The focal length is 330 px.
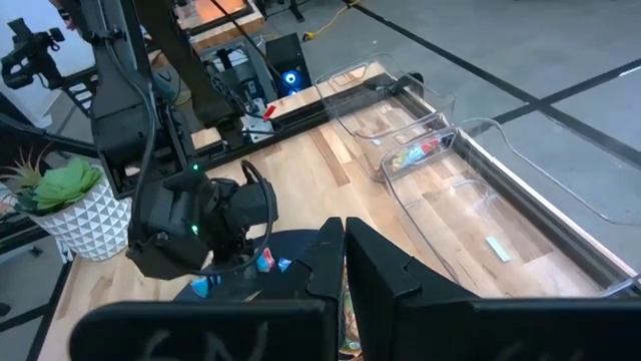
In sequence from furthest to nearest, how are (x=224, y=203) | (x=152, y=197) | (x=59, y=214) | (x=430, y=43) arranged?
(x=430, y=43) > (x=59, y=214) > (x=224, y=203) > (x=152, y=197)

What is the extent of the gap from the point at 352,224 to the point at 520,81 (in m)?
2.39

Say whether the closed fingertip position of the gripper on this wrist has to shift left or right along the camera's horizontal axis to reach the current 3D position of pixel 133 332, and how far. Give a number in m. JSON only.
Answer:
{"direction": "left", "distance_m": 0.030}

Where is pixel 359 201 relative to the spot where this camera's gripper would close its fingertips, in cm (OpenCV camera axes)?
(5.7, 2.0, 42.6)

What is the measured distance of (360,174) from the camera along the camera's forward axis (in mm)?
578

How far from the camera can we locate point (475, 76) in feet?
7.23

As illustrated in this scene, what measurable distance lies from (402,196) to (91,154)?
577mm

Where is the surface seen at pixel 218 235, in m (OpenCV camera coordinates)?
(-0.112, 0.065, 0.368)

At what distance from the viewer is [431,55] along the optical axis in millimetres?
2570

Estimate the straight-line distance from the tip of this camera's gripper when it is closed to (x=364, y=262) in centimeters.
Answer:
2.9

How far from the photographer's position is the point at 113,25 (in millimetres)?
317

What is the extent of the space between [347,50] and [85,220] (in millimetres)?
2888

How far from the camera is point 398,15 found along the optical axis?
337.2cm

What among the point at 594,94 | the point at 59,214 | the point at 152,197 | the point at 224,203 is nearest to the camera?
the point at 152,197

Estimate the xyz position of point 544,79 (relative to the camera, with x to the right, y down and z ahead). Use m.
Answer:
(1.393, -0.599, 1.985)

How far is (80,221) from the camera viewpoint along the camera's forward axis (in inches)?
20.94

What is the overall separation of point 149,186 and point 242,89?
2237mm

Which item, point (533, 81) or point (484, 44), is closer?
point (533, 81)

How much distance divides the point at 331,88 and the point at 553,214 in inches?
22.04

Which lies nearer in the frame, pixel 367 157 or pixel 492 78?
pixel 367 157

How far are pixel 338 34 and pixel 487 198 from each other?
130.92 inches

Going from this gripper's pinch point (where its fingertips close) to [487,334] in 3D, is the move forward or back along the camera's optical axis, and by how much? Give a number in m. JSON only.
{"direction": "back", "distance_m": 0.073}

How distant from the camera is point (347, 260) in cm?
9.4

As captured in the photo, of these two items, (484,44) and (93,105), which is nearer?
(93,105)

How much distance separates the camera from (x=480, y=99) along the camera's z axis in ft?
6.59

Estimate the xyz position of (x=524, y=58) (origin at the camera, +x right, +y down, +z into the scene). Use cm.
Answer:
(141.6, -81.2, 221.4)

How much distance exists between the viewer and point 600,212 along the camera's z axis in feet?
4.23
